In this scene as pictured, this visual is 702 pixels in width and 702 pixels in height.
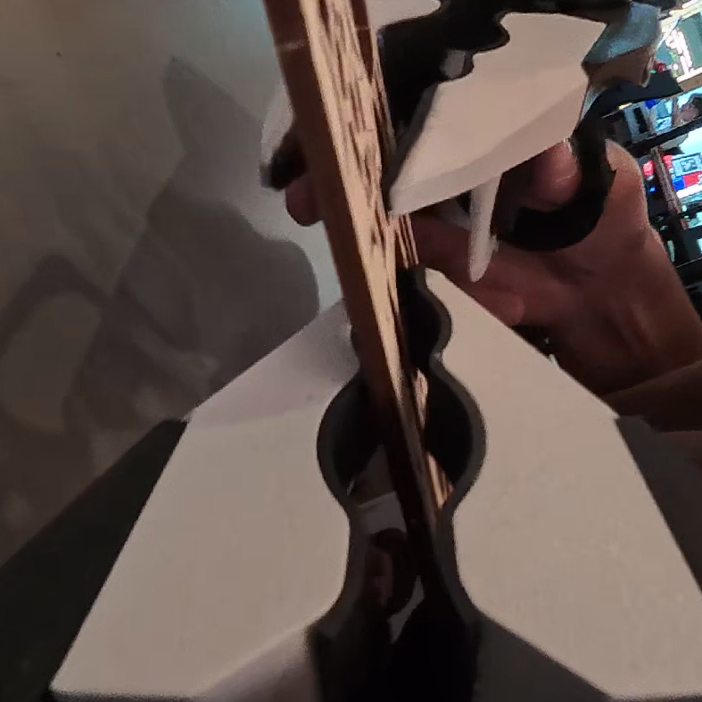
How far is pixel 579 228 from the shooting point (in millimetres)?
244

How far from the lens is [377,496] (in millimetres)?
243

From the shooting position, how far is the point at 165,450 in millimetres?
94

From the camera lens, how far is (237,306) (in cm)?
22.6

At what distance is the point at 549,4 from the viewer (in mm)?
195

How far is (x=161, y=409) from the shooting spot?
0.601 ft

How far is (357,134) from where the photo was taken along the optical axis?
98mm

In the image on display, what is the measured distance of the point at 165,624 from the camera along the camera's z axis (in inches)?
2.80
